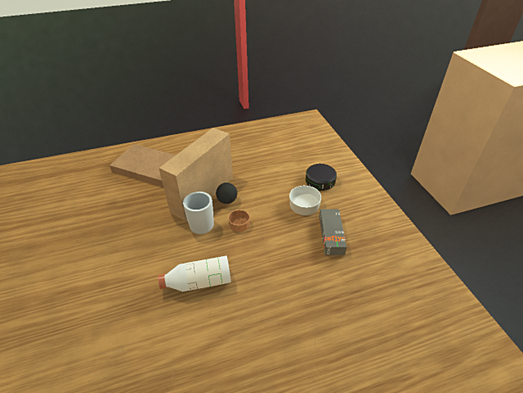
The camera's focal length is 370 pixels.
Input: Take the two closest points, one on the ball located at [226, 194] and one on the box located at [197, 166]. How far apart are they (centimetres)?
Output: 1.6 cm.
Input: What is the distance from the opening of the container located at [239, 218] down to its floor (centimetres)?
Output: 2.3 cm.
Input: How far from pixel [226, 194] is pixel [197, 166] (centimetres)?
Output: 10.8 cm.
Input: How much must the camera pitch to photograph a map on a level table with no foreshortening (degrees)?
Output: 47°.
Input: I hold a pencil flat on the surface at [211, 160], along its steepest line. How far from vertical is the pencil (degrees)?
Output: 0°.
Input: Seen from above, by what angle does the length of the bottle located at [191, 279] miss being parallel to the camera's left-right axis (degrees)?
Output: 12°.
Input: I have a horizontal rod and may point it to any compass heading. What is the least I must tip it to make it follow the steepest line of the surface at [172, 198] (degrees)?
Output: 90°.
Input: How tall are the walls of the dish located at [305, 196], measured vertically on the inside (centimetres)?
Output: 2.5 cm.
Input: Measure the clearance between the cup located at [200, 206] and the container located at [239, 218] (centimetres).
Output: 3.6 cm.
